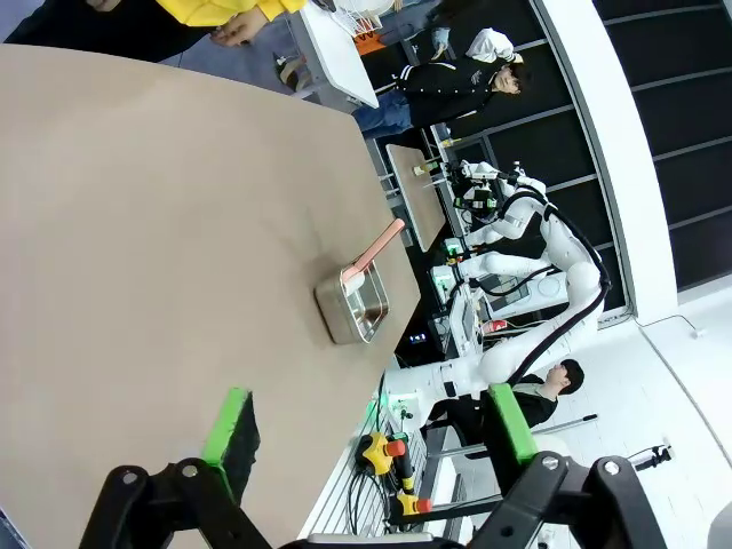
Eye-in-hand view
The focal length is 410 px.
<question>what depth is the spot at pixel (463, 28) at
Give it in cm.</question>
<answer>Approximately 432.1 centimeters.</answer>
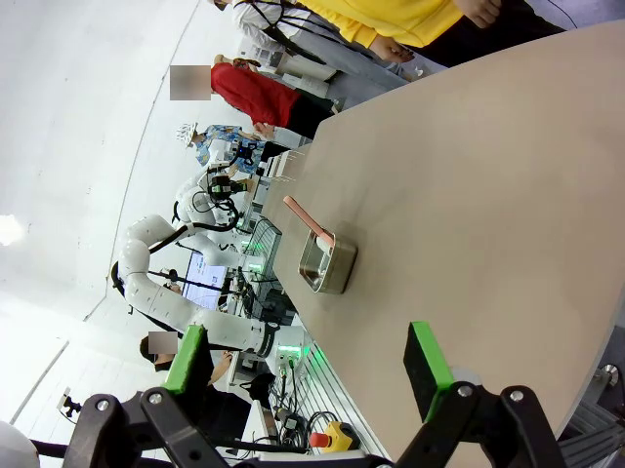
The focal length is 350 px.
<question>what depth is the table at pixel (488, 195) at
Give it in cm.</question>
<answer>Approximately 40.2 centimeters.</answer>
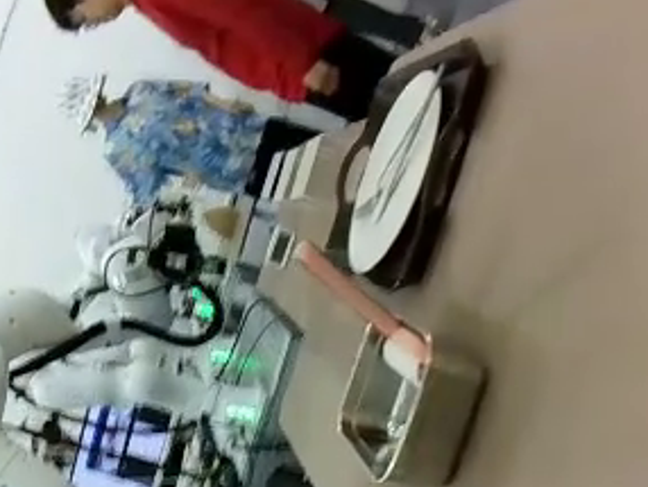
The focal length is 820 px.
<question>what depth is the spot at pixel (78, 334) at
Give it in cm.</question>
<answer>Approximately 127.3 centimeters.</answer>
